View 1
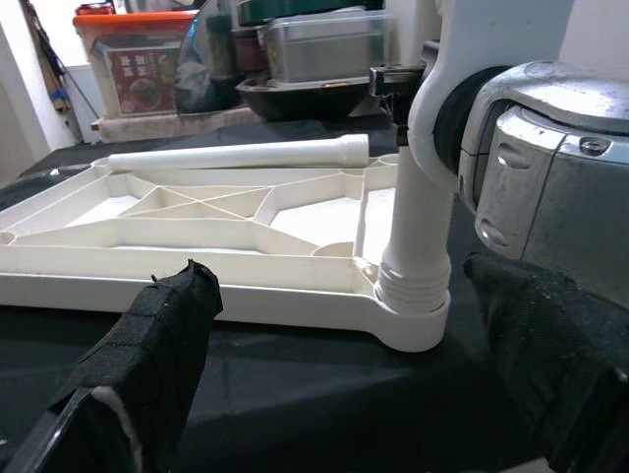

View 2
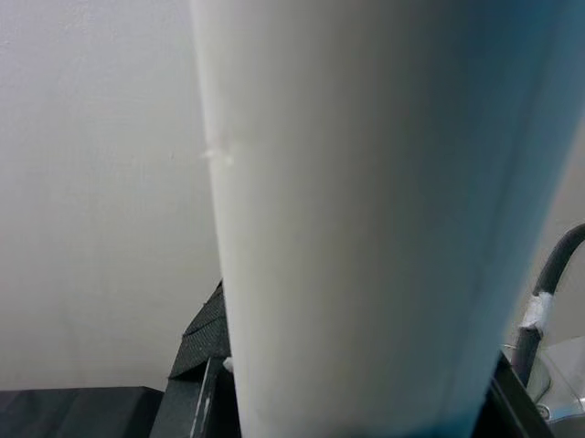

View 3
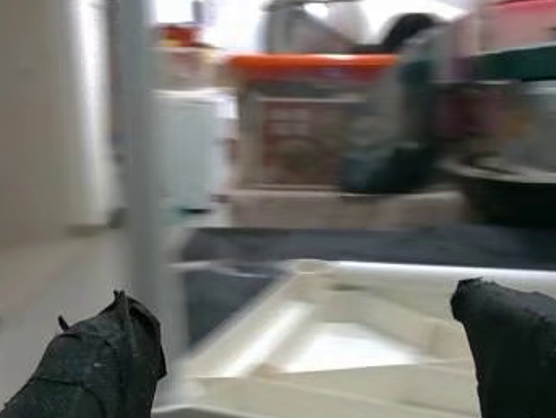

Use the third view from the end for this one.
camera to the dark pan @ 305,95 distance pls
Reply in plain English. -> The camera sees the dark pan @ 305,95 at a depth of 87 centimeters.
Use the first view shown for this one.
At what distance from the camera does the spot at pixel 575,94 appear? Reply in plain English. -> The picture puts the spot at pixel 575,94 at a depth of 11 centimeters.
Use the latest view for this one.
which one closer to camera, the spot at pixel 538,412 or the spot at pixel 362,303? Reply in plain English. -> Comparing the spot at pixel 538,412 with the spot at pixel 362,303, the nearer to the camera is the spot at pixel 538,412.
